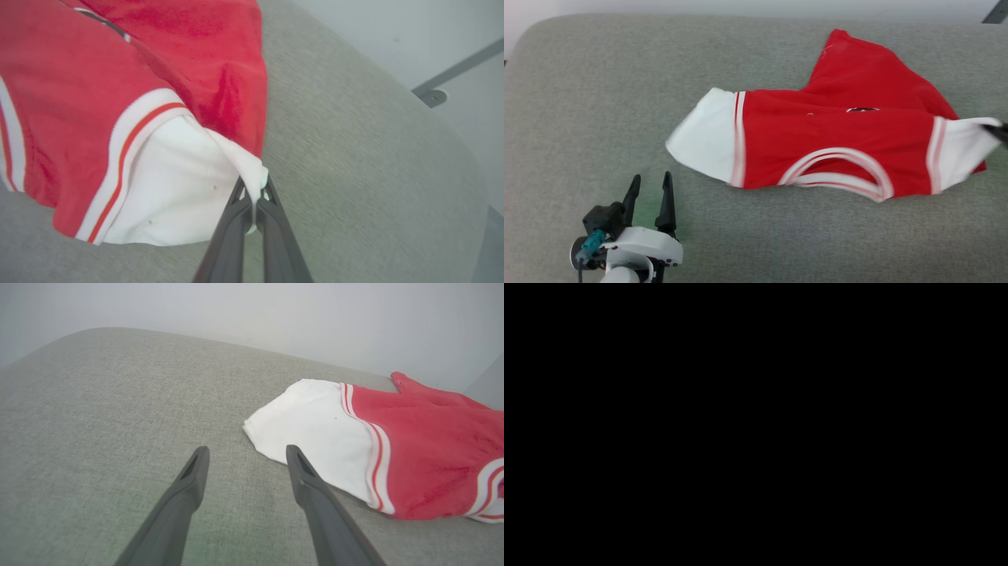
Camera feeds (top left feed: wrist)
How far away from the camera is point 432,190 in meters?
0.219

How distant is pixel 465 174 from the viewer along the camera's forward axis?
242 mm

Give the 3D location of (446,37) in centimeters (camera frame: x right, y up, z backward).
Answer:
(31.2, 16.6, -29.0)

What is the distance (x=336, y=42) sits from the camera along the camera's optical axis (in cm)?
25.1

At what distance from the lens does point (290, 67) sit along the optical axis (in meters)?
0.217

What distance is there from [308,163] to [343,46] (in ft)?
0.561

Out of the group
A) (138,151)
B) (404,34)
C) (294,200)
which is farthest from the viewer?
(404,34)

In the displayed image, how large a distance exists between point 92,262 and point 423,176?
33.7cm

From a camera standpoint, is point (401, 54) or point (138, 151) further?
point (401, 54)

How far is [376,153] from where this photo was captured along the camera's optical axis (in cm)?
21.1

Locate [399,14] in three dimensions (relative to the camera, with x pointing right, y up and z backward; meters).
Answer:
(0.240, 0.206, -0.301)

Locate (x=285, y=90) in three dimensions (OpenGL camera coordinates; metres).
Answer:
(0.037, 0.054, -0.206)

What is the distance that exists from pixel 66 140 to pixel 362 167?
0.835 feet

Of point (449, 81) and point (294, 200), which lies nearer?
point (294, 200)

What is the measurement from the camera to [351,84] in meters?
0.233

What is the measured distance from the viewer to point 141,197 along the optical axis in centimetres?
12.9

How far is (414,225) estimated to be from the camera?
20.0cm

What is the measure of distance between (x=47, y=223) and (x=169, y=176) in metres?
0.115

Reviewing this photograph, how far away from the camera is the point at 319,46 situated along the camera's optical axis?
0.789 ft

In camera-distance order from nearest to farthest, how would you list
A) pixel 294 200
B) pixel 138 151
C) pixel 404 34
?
pixel 138 151 → pixel 294 200 → pixel 404 34

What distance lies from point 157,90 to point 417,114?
0.999 ft

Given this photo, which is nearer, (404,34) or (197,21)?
(197,21)

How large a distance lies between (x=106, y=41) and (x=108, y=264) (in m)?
0.167
